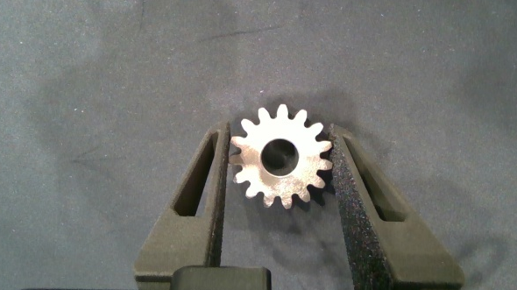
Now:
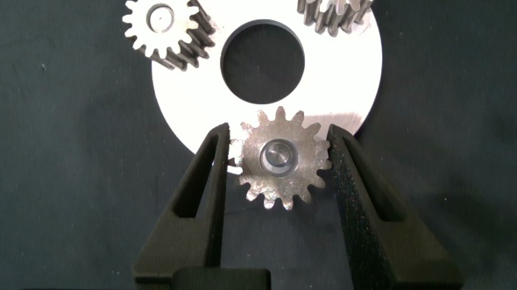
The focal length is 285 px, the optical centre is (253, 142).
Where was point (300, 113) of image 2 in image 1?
moved
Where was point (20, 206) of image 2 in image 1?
out of view
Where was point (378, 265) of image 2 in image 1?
on the gripper
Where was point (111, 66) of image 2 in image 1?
out of view
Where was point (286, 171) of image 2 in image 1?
moved
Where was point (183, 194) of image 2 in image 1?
on the gripper
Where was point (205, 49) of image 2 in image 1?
out of view
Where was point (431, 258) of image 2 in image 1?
on the gripper
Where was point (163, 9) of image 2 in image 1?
out of view
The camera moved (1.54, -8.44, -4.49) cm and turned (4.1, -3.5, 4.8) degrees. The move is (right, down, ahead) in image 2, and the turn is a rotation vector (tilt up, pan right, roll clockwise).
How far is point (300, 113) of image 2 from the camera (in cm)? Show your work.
Same point in image 1: it moved, so can't triangulate
Depth by eye ≈ 11.5 cm
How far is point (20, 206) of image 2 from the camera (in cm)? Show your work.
Same point in image 1: out of view, so can't triangulate
Depth by eye ≈ 19.7 cm
